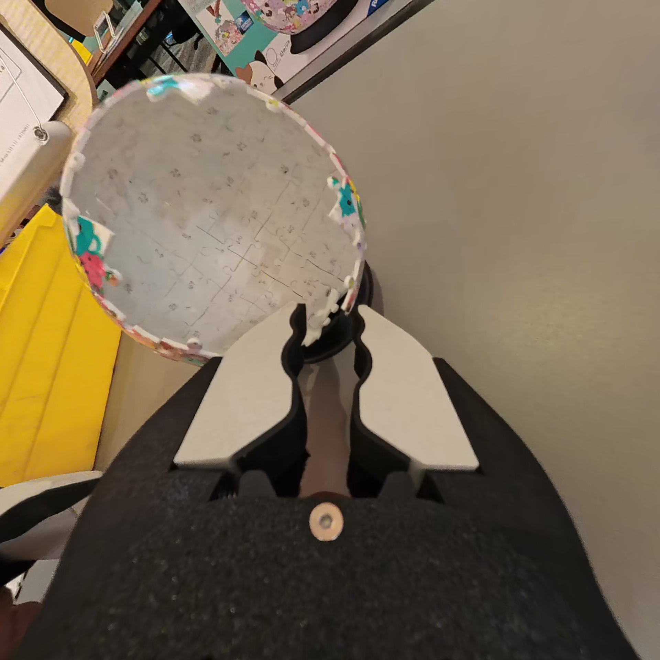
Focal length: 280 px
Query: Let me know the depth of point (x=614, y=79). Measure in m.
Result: 0.142
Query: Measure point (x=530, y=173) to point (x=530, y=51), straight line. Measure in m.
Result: 0.095
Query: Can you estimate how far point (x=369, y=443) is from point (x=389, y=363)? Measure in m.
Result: 0.029
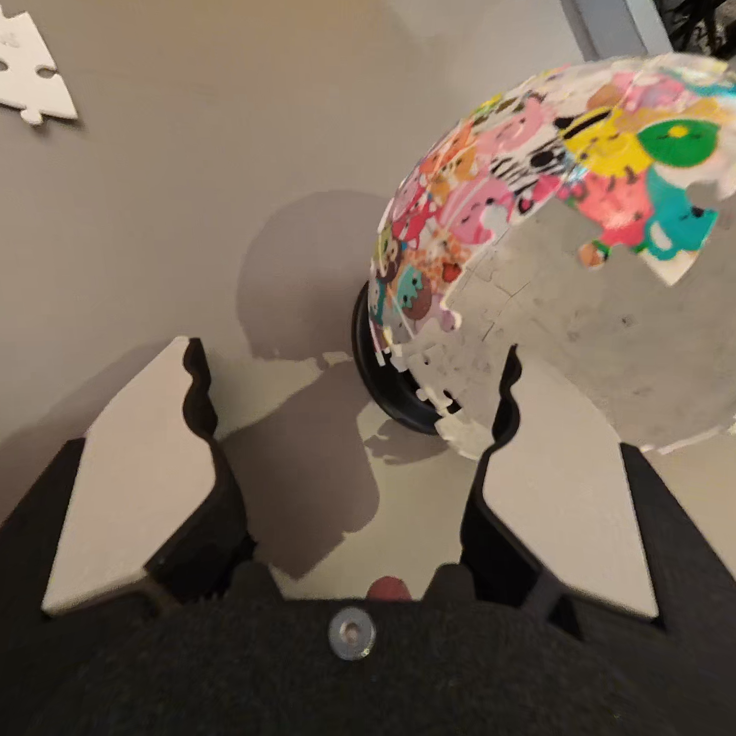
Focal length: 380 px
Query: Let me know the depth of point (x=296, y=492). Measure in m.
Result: 0.152
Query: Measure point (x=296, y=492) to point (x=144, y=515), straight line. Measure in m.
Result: 0.090
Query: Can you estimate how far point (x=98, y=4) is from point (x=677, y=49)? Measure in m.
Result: 2.908
